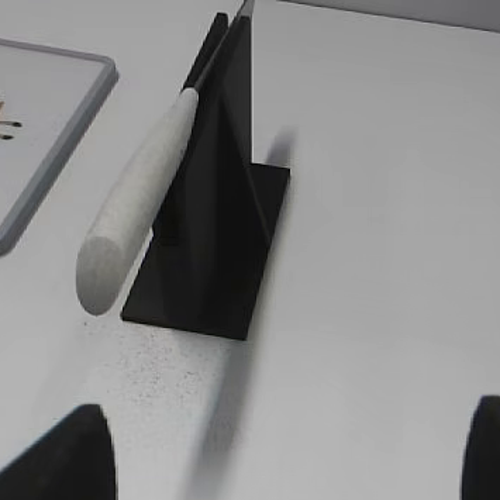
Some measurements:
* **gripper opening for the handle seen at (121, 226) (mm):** 20
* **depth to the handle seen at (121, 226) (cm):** 27
